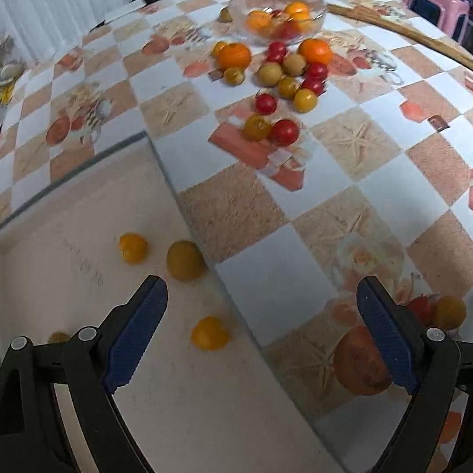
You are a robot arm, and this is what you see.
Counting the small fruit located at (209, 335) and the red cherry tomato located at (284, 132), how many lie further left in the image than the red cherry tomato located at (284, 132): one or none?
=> one
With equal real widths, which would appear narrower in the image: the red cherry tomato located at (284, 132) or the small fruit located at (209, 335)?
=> the red cherry tomato
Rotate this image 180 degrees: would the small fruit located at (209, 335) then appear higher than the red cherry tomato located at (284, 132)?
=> yes
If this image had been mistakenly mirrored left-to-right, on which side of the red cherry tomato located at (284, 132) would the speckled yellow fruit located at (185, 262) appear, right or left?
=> right
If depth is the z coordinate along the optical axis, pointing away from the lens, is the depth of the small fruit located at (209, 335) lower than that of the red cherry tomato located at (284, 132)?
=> yes
